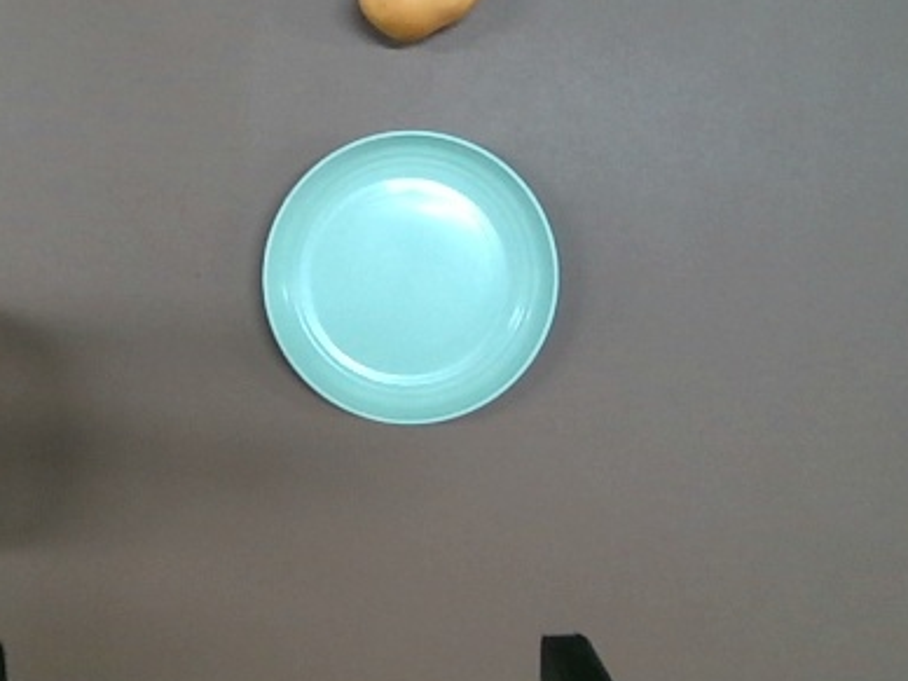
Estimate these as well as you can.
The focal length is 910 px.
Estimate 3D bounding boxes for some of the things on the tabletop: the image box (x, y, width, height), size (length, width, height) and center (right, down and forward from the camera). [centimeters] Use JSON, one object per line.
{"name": "turquoise plate", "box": [262, 131, 297, 293], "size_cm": [19.4, 19.3, 1.8], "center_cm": [-3.0, -4.2, 62.3]}

